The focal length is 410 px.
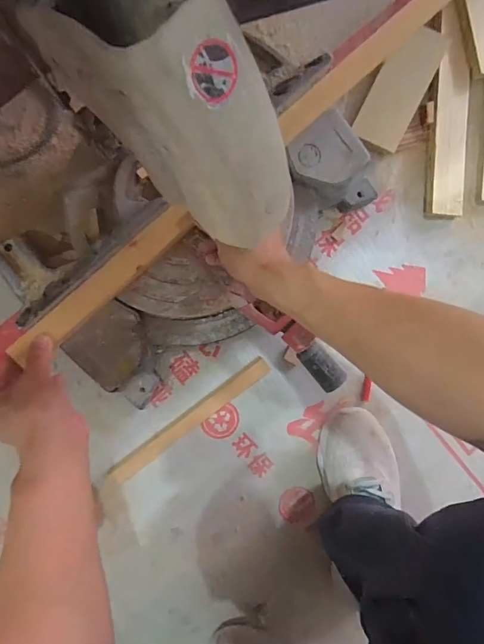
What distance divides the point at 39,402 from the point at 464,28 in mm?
679

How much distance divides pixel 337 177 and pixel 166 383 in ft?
1.135

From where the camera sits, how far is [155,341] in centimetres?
52.0

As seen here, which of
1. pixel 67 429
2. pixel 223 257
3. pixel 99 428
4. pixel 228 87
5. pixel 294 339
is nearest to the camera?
pixel 228 87

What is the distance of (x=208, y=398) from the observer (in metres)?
0.574

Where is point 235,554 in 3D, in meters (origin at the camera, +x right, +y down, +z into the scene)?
(-0.009, 0.333, 0.590)

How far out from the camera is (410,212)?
1.914 feet

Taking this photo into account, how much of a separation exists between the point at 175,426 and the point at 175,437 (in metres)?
0.015

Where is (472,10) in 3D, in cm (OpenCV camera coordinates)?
(30.5, -41.2, 54.4)

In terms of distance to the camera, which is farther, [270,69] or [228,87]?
[270,69]

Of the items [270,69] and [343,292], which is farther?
[270,69]

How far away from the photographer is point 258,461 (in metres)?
0.585

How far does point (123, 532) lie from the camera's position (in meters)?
0.568

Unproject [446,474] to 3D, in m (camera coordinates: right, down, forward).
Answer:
(0.293, 0.220, 0.593)

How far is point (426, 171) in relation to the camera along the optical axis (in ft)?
1.889

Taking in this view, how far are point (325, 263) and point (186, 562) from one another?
1.533 ft

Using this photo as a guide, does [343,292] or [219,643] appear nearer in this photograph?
[343,292]

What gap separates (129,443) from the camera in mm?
559

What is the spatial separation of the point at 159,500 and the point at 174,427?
10.5 cm

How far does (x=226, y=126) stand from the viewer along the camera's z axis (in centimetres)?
16.5

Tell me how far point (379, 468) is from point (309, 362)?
174mm

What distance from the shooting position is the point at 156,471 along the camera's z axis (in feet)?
1.870

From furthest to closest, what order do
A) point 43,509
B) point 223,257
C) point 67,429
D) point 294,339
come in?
point 294,339
point 223,257
point 67,429
point 43,509
